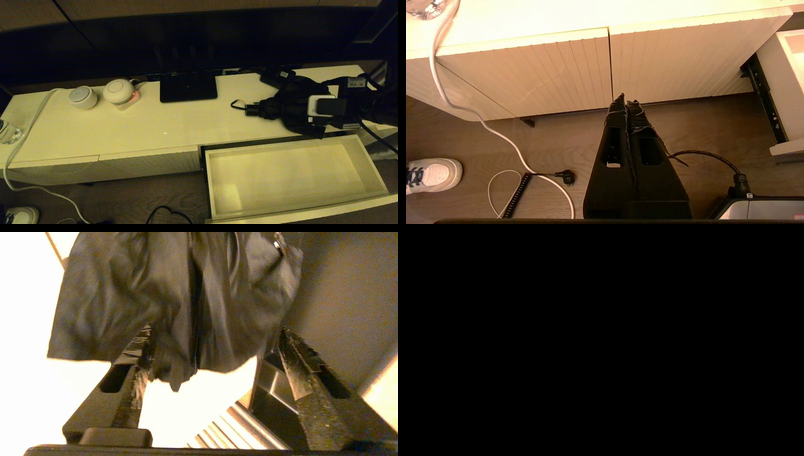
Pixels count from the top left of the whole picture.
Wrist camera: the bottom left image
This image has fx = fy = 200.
The distance from the camera to the point at (x=304, y=292) is 41.4 cm.
